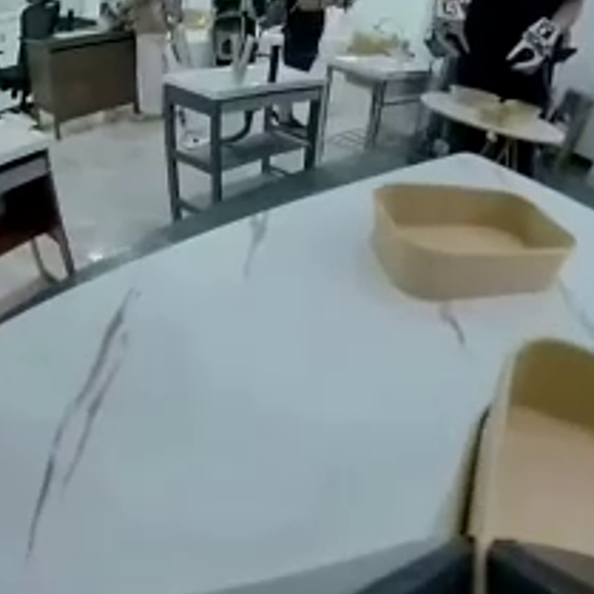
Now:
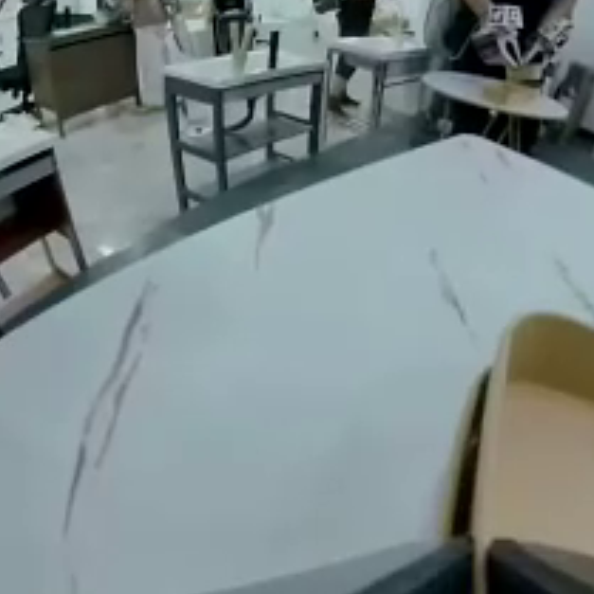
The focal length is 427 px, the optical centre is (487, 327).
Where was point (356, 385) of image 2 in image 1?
[348, 406]
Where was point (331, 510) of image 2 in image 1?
[317, 543]
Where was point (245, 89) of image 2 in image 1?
[243, 101]
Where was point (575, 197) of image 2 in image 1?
[573, 219]
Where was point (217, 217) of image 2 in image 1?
[208, 226]
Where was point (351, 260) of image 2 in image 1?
[345, 274]
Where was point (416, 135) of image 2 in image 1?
[412, 153]
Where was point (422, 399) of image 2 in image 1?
[417, 424]
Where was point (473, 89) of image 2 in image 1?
[470, 110]
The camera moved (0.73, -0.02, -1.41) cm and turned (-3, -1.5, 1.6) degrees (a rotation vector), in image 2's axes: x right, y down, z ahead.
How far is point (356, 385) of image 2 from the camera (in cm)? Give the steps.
Same point in image 1: (348, 406)
Lens distortion: small
With the camera's turn undone = (348, 406) rotated by (3, 1.5, -1.6) degrees = (363, 386)
Disparity in x = 363 - 356 = 7 px, too small to triangulate
Depth ≈ 23.8 cm
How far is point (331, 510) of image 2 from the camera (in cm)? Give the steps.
Same point in image 1: (317, 543)
Lens distortion: too large to triangulate
Depth ≈ 18.2 cm
